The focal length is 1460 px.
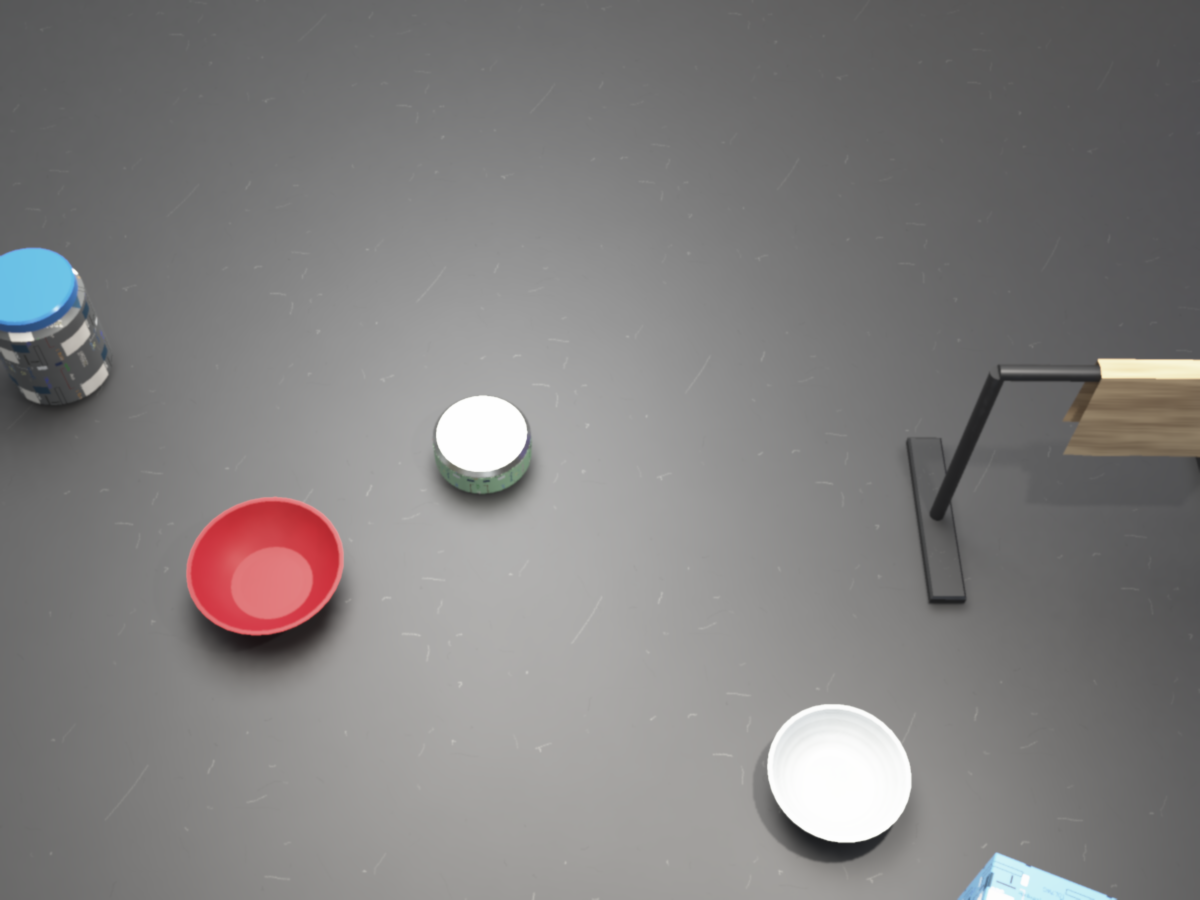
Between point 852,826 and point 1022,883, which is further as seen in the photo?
point 852,826

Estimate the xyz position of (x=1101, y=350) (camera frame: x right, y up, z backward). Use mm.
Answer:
(470, 93, -1369)

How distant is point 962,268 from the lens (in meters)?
1.419

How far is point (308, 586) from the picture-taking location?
1213 millimetres

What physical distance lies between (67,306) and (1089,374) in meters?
0.824

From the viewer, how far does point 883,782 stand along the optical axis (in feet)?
3.701

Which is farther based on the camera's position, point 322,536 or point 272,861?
point 322,536

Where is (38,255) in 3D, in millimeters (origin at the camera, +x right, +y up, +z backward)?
(-479, 166, -1247)

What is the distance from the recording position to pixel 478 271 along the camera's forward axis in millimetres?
1402

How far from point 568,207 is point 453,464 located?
0.338 m

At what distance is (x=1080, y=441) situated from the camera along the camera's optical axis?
113.9cm

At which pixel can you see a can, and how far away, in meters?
(482, 444), 1.255 meters

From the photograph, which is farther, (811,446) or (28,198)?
(28,198)

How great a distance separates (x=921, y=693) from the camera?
1.179m

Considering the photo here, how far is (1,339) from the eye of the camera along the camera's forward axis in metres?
1.224

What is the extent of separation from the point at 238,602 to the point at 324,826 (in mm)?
206

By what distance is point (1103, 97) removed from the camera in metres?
1.550

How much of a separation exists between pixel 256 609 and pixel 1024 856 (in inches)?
25.04
